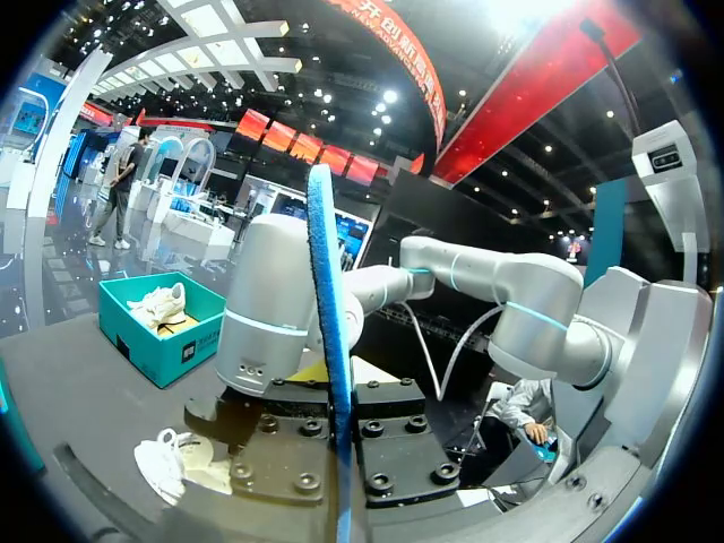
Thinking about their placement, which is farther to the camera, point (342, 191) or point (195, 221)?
point (342, 191)

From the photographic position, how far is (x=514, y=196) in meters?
5.673

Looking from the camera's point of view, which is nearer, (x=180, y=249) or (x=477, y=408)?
(x=477, y=408)

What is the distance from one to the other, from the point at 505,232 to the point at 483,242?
32.3cm

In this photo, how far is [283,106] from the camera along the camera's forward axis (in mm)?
5860

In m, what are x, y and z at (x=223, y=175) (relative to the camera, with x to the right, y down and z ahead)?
(-3.731, -2.726, 5.862)

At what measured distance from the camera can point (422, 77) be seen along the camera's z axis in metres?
3.293

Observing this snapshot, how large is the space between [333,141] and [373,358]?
20.558 ft

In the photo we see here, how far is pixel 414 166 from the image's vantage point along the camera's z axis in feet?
19.496

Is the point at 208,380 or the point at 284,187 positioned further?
the point at 284,187

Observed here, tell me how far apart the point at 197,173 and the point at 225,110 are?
3.330 m

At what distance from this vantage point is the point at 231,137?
6106 mm

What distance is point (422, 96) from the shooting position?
12.062 ft

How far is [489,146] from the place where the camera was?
12.944ft

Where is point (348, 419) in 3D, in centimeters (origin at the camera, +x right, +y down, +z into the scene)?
(-0.1, 6.1, 8.5)

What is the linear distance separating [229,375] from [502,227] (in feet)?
9.037

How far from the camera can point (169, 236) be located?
381.7 centimetres
